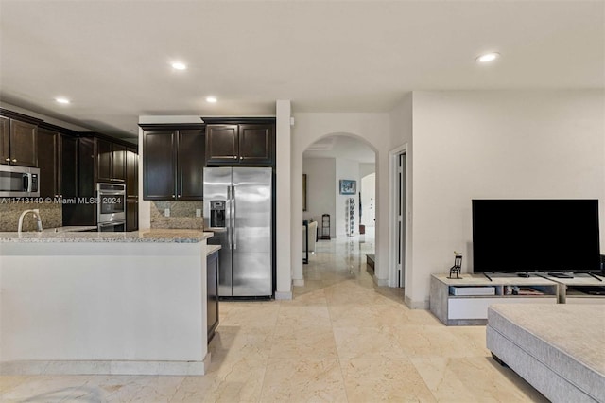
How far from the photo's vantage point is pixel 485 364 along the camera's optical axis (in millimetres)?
2629

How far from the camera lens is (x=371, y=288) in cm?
484

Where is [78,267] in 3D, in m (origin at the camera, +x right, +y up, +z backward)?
(-1.75, -0.51, -2.51)

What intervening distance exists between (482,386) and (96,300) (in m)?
2.97

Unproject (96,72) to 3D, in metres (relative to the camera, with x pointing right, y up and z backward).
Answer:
(-2.08, 1.31, -3.26)

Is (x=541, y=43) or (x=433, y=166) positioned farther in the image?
(x=433, y=166)

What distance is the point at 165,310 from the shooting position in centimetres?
251

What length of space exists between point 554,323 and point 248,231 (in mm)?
3207

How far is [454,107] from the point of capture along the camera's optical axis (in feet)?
12.6

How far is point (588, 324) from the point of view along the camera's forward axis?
2322mm

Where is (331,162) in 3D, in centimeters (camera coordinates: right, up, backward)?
(97, 131, -1077)

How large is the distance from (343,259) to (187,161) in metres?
4.04

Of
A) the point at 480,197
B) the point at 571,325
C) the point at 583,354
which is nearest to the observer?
the point at 583,354

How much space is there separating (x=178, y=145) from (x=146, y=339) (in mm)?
2930

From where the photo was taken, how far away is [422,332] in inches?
128

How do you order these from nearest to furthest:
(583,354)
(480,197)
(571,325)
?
(583,354), (571,325), (480,197)

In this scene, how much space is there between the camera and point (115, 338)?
2504mm

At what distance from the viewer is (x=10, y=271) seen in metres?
2.49

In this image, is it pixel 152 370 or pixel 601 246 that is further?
pixel 601 246

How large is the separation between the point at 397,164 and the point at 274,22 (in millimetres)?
2956

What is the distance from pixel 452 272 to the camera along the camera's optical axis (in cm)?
371

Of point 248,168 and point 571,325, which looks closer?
point 571,325

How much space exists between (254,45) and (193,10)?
62 centimetres
